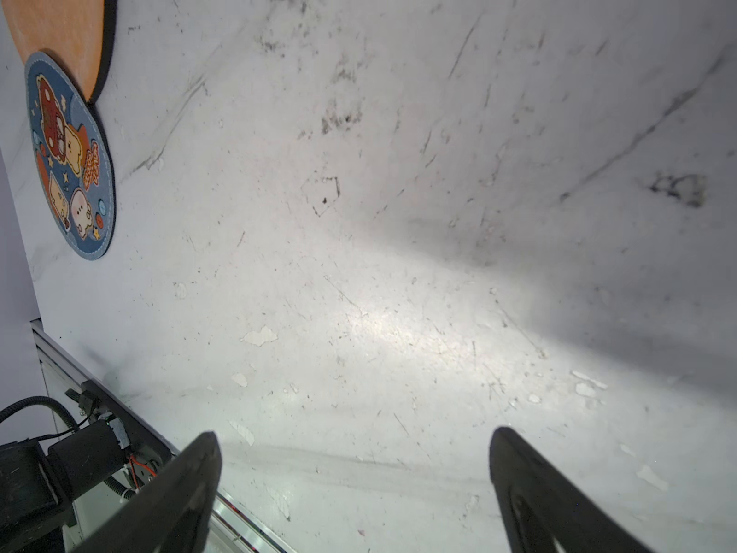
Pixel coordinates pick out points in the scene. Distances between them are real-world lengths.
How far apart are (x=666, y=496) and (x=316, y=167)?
0.190 meters

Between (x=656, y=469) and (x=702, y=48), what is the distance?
128 millimetres

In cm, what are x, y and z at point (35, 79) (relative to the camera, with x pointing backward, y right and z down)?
(-27.6, -31.9, -17.5)

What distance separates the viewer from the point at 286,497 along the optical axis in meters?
0.238

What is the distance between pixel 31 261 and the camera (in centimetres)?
42.6

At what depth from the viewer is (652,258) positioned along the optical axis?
10.6 centimetres

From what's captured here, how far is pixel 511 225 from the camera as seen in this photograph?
12.4cm

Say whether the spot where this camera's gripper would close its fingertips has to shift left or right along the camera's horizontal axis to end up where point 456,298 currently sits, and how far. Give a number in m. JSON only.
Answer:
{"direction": "right", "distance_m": 0.043}

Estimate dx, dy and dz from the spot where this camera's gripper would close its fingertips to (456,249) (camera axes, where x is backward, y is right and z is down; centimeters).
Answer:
(-4.0, 4.2, -6.0)

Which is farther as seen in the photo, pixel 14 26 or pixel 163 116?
pixel 14 26

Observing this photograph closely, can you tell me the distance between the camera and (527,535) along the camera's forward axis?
83 millimetres

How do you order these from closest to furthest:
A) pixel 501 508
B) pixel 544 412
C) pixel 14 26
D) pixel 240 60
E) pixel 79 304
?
pixel 501 508, pixel 544 412, pixel 240 60, pixel 14 26, pixel 79 304

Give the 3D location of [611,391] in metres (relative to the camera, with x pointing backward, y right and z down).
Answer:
(-0.120, 0.089, 0.040)

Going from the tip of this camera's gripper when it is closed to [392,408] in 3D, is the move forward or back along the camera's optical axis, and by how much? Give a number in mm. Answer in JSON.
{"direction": "forward", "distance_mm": 75}

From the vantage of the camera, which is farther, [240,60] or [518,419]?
[240,60]

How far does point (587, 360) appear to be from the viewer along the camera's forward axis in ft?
0.399

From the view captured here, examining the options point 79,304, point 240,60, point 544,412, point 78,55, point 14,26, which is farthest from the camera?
point 79,304

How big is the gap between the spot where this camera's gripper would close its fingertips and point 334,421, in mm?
107

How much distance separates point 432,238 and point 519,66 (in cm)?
6.5

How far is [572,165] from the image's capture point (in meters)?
0.111

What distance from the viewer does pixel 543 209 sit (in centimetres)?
11.8

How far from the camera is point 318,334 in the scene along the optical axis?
186mm

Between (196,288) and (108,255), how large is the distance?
149 millimetres

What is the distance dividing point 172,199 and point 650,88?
0.883 feet

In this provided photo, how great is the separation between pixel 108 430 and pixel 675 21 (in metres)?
0.527

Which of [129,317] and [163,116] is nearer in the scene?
[163,116]

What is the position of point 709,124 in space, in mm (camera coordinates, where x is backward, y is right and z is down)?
(-94, 98, -41)
